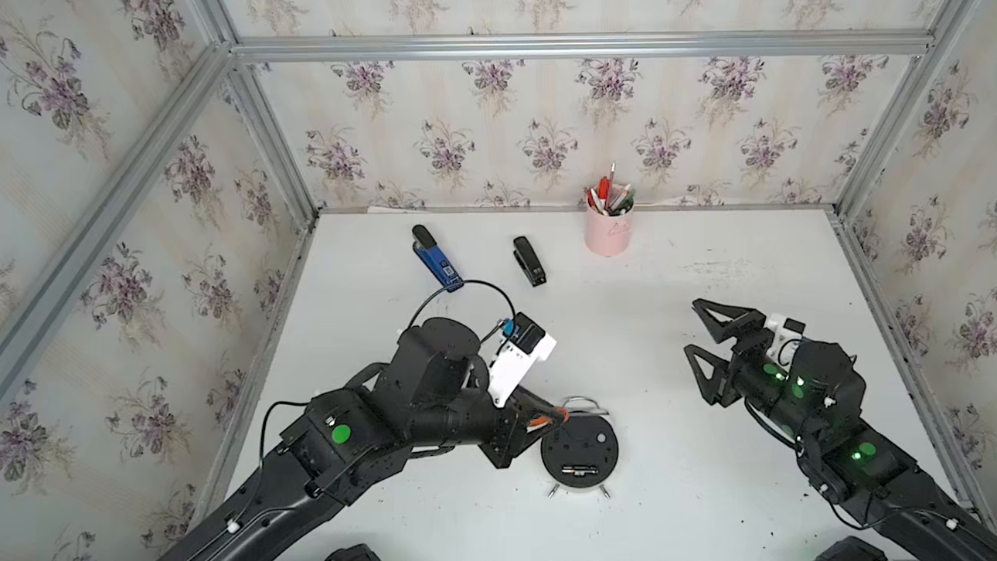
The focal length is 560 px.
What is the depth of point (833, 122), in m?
1.114
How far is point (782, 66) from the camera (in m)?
1.034
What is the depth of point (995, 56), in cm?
85.2
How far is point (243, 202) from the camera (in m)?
1.042
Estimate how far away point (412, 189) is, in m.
1.231
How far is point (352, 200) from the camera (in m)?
1.250
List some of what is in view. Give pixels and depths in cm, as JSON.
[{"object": "blue black stapler", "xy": [433, 257], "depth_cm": 110.1}, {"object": "red pen in cup", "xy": [604, 183], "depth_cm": 109.1}, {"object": "pink pen cup", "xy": [608, 224], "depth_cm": 108.5}]
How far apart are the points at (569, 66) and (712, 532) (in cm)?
80.4
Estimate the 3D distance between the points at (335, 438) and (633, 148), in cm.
87.2
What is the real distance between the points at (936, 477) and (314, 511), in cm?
90.7
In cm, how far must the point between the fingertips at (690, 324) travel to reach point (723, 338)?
9.1
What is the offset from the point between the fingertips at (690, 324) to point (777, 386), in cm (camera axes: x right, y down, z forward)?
7.3, 5.8, -11.3
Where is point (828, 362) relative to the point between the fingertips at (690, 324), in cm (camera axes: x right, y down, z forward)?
9.8, 1.8, -18.3
